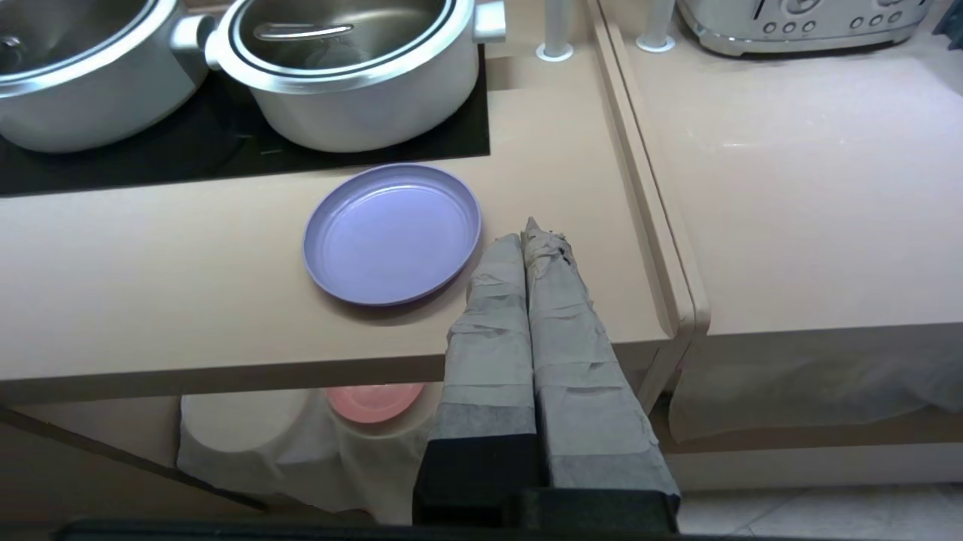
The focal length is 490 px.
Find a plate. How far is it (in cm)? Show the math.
Position in the image: (393, 234)
Edge pixels: (303, 250), (480, 220)
Apparent size = √((480 − 303)² + (250 − 220)²) = 180 px
Physical size ≈ 19.5 cm
Depth = focal length × physical size ÷ apparent size = 490 × 19.5 ÷ 180 = 53.1 cm
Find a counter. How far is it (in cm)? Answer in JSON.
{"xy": [150, 301], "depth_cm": 53.0}
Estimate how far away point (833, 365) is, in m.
0.777
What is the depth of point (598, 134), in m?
0.613
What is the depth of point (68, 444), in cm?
68.7
